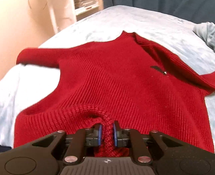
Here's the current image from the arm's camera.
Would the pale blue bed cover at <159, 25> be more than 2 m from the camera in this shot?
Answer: no
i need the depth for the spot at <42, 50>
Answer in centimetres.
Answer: 38.9 cm
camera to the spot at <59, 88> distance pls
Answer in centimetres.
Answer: 26.9 cm
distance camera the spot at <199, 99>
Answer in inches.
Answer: 9.6 in
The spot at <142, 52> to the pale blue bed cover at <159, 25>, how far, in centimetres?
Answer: 52.8 cm
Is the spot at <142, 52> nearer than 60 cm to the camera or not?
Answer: yes
